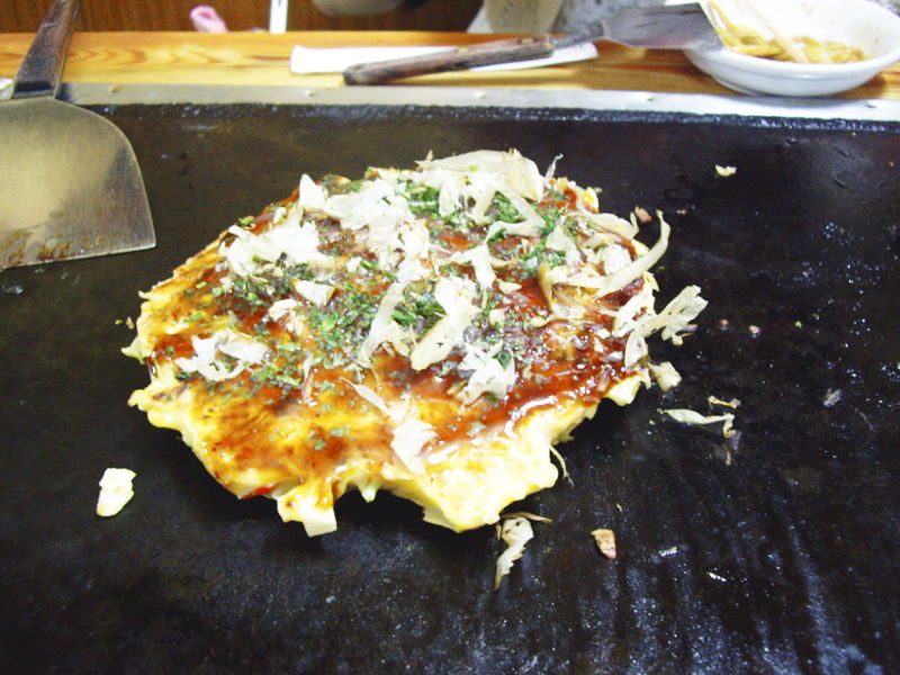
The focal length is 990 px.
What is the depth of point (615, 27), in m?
0.570
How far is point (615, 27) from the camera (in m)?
0.570
